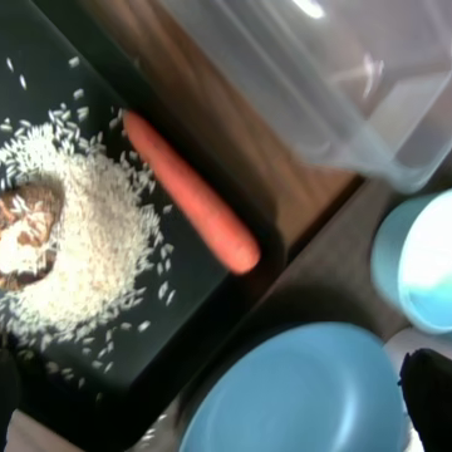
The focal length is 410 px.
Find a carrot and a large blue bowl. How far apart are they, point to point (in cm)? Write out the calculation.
Carrot: pixel (227, 237), depth ≈ 28.0 cm
Large blue bowl: pixel (305, 397), depth ≈ 35.6 cm
Difference in the image plane ≈ 15.8 cm
Depth difference = 35.6 - 28.0 = 7.6 cm
Total distance = √(difference in the image plane² + depth difference²) = √(15.8² + 7.6²) = 17.5 cm
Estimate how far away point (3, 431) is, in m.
0.088
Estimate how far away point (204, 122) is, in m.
0.292
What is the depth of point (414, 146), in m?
0.266
